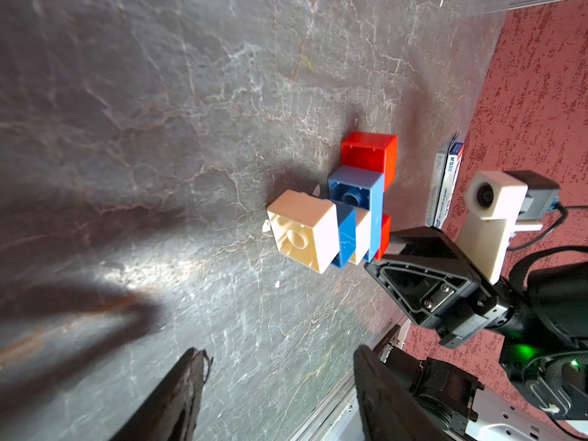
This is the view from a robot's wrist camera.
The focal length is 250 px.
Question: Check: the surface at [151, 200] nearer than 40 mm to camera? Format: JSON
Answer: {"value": false}

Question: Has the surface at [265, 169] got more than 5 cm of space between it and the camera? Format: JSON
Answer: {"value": true}

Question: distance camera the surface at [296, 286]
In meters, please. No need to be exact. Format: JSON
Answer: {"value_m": 0.18}

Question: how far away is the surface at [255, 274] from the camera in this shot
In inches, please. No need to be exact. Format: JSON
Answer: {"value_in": 6}

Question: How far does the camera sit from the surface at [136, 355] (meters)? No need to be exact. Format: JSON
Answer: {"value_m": 0.10}

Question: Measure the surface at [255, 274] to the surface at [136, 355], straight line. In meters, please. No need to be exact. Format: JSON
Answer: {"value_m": 0.06}

